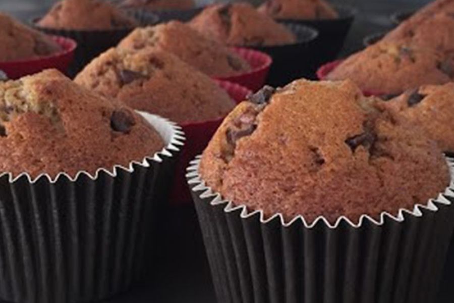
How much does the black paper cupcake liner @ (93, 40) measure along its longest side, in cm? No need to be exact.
I make the black paper cupcake liner @ (93, 40) about 6 centimeters.
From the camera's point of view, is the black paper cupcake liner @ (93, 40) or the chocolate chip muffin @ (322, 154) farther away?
The black paper cupcake liner, it's more distant.
